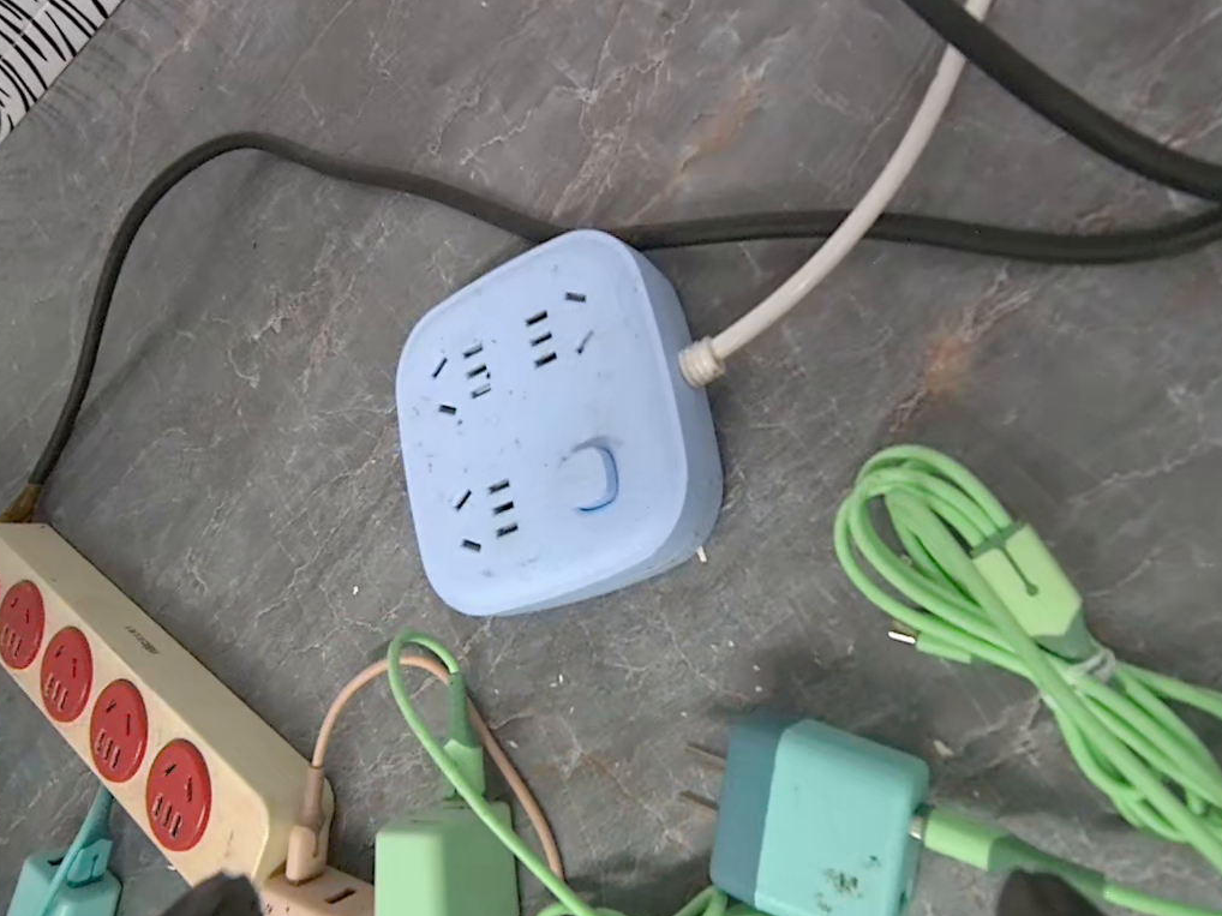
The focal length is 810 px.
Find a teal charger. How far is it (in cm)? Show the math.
Position in the image: (826, 850)
Edges: (719, 797), (918, 863)
Span in the image = √((918 − 719)² + (863 − 797)²) = 210 px
True span ≈ 4.8 cm
Distance = focal length × true span / span in the image = 810 × 4.8 / 210 = 18.5 cm
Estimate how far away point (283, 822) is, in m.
0.283
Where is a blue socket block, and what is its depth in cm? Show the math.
Position in the image: (562, 426)
Edges: (509, 260), (593, 596)
Span in the image = √((593 − 509)² + (596 − 260)²) = 346 px
True span ≈ 10.0 cm
Distance = focal length × true span / span in the image = 810 × 10.0 / 346 = 23.4 cm
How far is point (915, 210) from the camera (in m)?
0.223
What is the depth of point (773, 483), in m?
0.234
